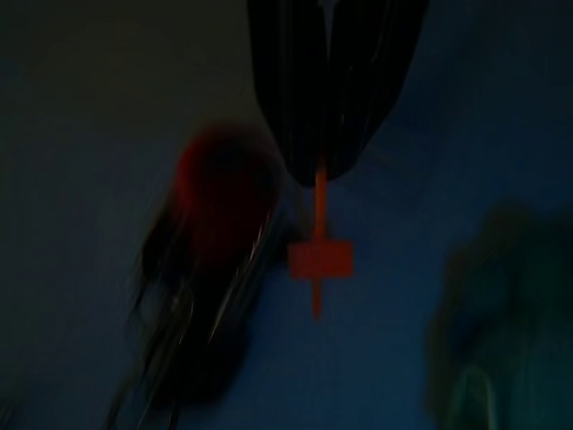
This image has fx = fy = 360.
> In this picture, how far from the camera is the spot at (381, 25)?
6.3 cm
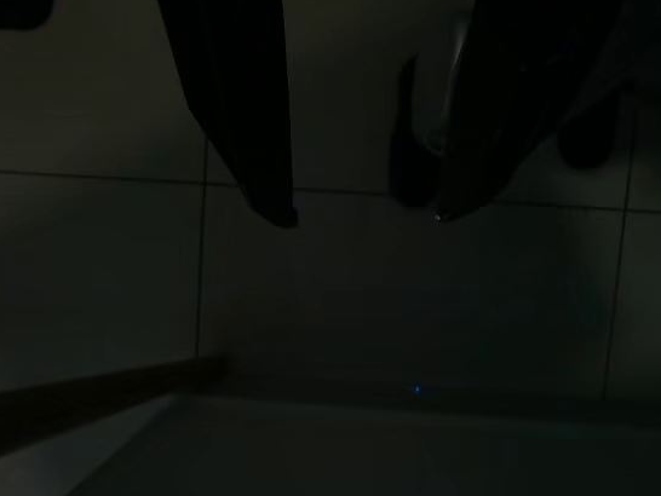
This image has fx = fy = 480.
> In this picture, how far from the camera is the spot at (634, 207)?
65.3 cm
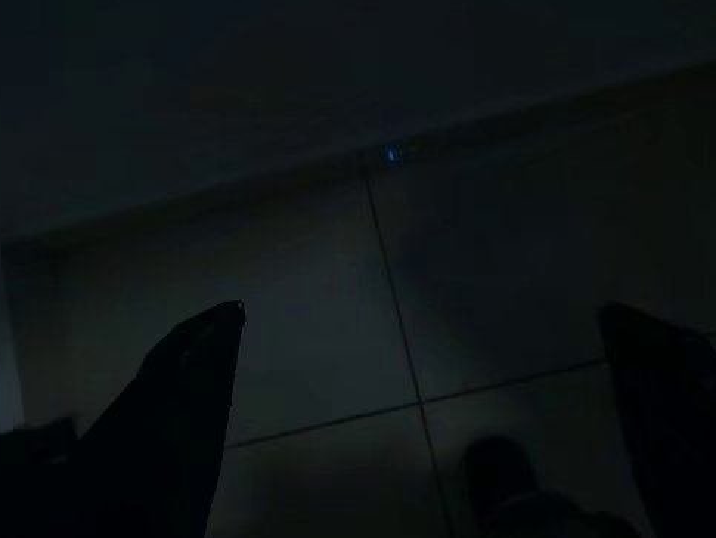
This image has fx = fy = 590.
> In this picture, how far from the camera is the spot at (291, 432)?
65.3 cm
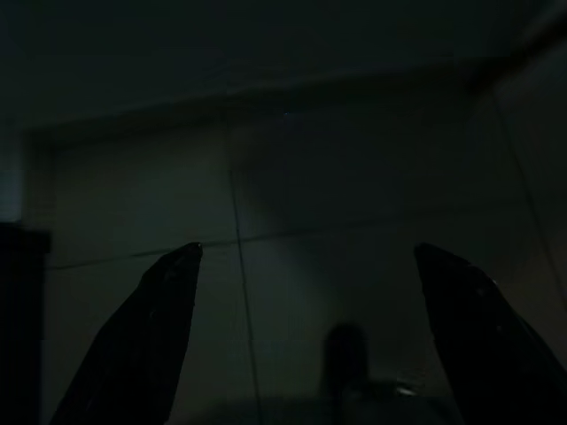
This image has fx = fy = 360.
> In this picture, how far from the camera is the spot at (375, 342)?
62.9 cm
